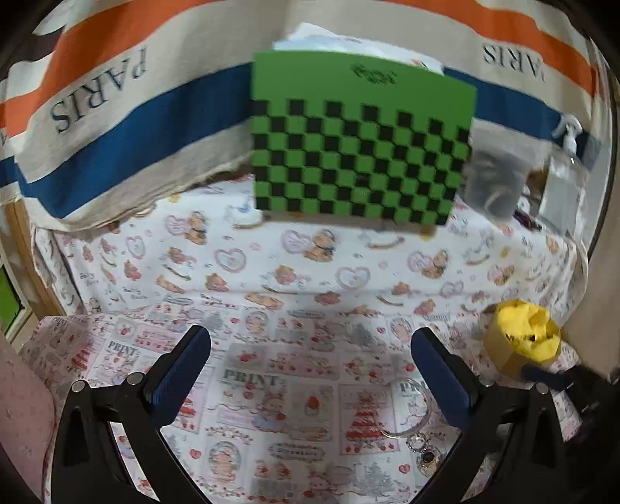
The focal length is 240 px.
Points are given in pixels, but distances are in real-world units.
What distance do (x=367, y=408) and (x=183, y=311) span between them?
24.4cm

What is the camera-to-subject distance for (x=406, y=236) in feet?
0.732

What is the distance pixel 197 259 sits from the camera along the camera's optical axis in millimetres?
248

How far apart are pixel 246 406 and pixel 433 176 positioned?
0.252 metres

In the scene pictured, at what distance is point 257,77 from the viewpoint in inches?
5.12

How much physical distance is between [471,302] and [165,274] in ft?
1.356

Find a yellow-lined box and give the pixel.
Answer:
[519,344]

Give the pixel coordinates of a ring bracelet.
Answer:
(410, 411)

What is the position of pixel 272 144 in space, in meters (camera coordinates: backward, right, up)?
(-0.161, -0.027, 0.085)

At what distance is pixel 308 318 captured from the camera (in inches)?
10.88

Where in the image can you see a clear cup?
(495, 174)

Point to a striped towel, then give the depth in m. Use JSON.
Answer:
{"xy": [128, 116], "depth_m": 0.145}

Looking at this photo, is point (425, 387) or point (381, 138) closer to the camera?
point (381, 138)

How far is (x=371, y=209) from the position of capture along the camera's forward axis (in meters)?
0.189

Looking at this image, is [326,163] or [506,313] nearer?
[326,163]

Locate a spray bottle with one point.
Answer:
(564,170)

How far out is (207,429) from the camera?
152 millimetres

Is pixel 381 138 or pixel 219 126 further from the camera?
pixel 219 126

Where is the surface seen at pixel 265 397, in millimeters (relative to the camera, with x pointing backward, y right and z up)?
(-187, -39, -125)

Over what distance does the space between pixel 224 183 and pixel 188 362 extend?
209 mm

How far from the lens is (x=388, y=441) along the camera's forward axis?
154 millimetres

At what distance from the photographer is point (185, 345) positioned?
0.088 meters

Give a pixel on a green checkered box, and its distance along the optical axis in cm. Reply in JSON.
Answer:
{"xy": [360, 154], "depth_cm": 16.2}
